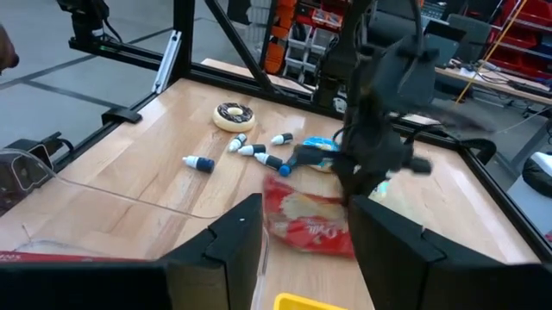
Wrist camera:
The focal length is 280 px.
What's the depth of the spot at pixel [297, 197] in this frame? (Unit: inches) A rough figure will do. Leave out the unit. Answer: 16
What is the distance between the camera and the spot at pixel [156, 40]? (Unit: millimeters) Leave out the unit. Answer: 3259
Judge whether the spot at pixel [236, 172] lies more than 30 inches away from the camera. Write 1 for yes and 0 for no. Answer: 0
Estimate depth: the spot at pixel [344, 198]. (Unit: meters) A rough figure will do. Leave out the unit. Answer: 0.40
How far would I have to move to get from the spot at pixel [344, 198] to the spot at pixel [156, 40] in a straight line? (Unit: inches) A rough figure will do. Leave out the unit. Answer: 139
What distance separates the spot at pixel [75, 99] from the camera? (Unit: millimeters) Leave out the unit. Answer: 1998
